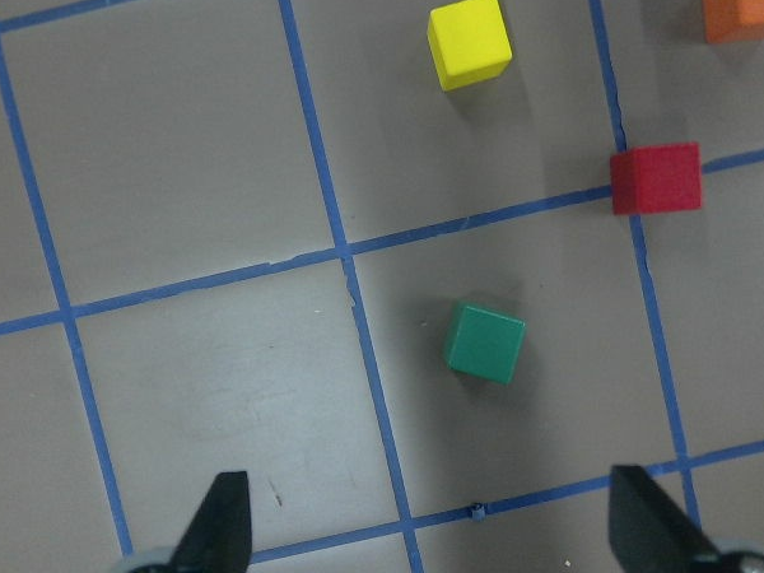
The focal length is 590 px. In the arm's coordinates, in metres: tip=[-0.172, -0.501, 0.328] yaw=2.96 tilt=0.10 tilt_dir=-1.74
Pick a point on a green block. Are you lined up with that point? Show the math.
Green block: at (484, 340)
Where the gripper would land: (398, 333)
Offset right in the image ~ 0.063 m
Offset up in the image ~ -0.001 m
Image right, in the arm's axes = (cos(yaw), sin(yaw)) = (cos(2.96), sin(2.96)) = (-0.984, 0.181)
Image up, in the arm's axes = (-sin(yaw), cos(yaw)) = (-0.181, -0.984)
Move = offset right * image right + offset up * image up = 0.063 * (-0.984, 0.181) + (-0.001) * (-0.181, -0.984) = (-0.062, 0.012) m
Target = tip + move = (-0.172, -0.501) + (-0.062, 0.012) = (-0.234, -0.489) m
Distance to move = sqrt((-0.062)**2 + 0.012**2) = 0.063 m
Lined up (within 0.02 m)? 0.063 >= 0.02, so no
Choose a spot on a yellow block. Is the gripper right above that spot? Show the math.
Yellow block: at (470, 45)
Where the gripper would land: (398, 333)
Offset right in the image ~ 0.056 m
Offset up in the image ~ 0.216 m
Image right, in the arm's axes = (cos(yaw), sin(yaw)) = (cos(2.96), sin(2.96)) = (-0.984, 0.181)
Image up, in the arm's axes = (-sin(yaw), cos(yaw)) = (-0.181, -0.984)
Move = offset right * image right + offset up * image up = 0.056 * (-0.984, 0.181) + 0.216 * (-0.181, -0.984) = (-0.094, -0.202) m
Target = tip + move = (-0.172, -0.501) + (-0.094, -0.202) = (-0.266, -0.703) m
Distance to move = sqrt((-0.094)**2 + (-0.202)**2) = 0.223 m
Lined up (within 0.02 m)? 0.223 >= 0.02, so no
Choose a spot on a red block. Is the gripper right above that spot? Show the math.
Red block: at (653, 178)
Where the gripper would land: (398, 333)
Offset right in the image ~ 0.189 m
Offset up in the image ~ 0.116 m
Image right, in the arm's axes = (cos(yaw), sin(yaw)) = (cos(2.96), sin(2.96)) = (-0.984, 0.181)
Image up, in the arm's axes = (-sin(yaw), cos(yaw)) = (-0.181, -0.984)
Move = offset right * image right + offset up * image up = 0.189 * (-0.984, 0.181) + 0.116 * (-0.181, -0.984) = (-0.207, -0.080) m
Target = tip + move = (-0.172, -0.501) + (-0.207, -0.080) = (-0.379, -0.581) m
Distance to move = sqrt((-0.207)**2 + (-0.080)**2) = 0.222 m
Lined up (within 0.02 m)? 0.222 >= 0.02, so no
